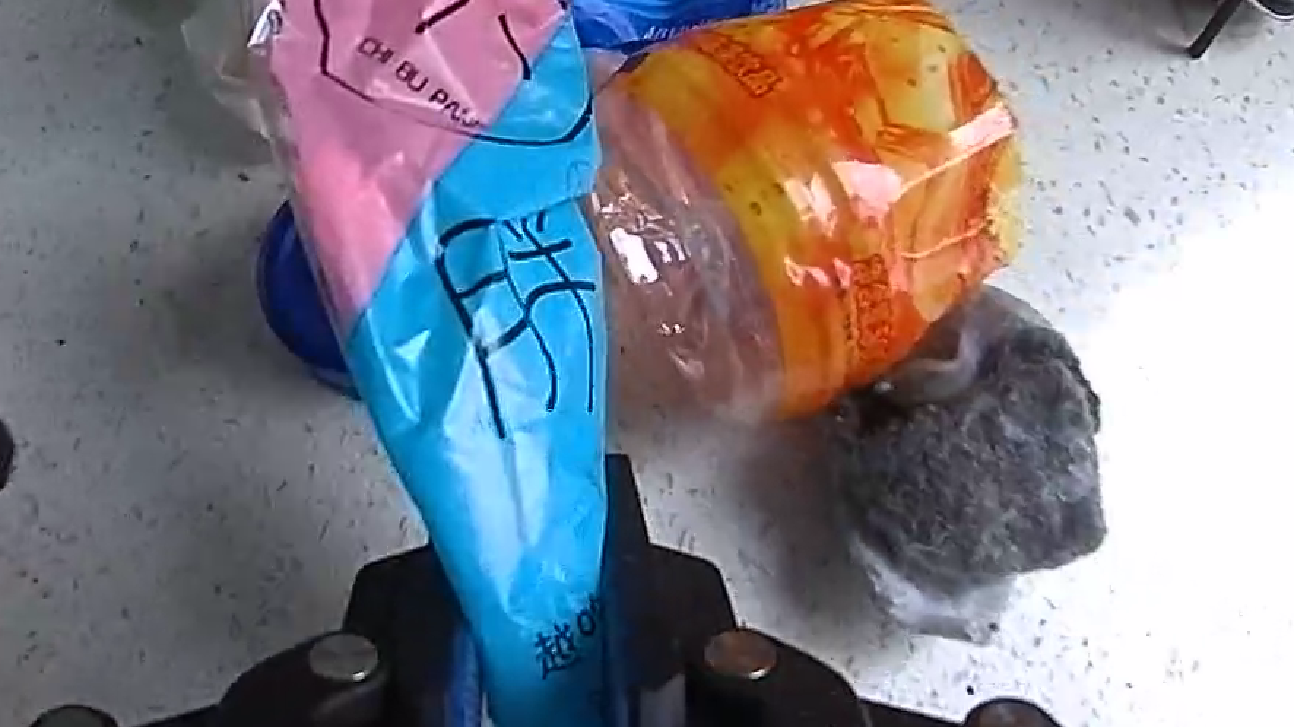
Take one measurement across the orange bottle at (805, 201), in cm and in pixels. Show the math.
True size ≈ 5.8 cm
Endpoints: (762, 15), (849, 392)
Apparent size = √((849 − 762)² + (392 − 15)²) = 387 px
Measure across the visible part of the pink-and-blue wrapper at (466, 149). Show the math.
True size ≈ 3.6 cm
Endpoints: (282, 151), (597, 148)
Apparent size = √((597 − 282)² + (151 − 148)²) = 315 px
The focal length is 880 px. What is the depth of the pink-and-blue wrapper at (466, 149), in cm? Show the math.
Depth = focal length × true size ÷ apparent size = 880 × 3.6 ÷ 315 = 10.1 cm
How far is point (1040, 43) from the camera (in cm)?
18.6
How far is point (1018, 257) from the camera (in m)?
0.168
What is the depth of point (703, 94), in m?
0.120
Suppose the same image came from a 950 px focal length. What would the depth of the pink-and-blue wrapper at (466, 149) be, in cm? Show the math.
Depth = focal length × true size ÷ apparent size = 950 × 3.6 ÷ 315 = 10.9 cm
